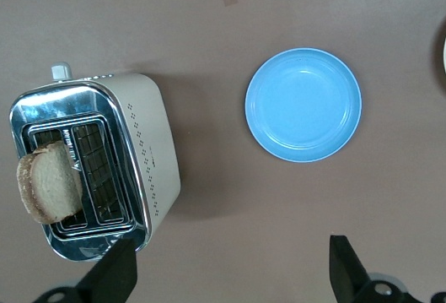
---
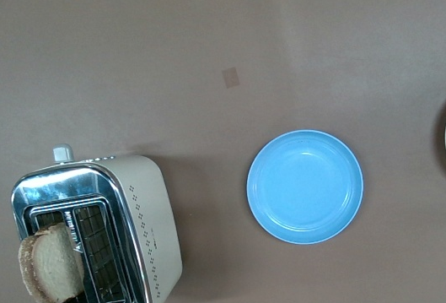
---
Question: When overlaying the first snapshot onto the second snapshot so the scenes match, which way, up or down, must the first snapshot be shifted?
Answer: Down

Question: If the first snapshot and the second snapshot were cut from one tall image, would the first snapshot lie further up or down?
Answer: Down

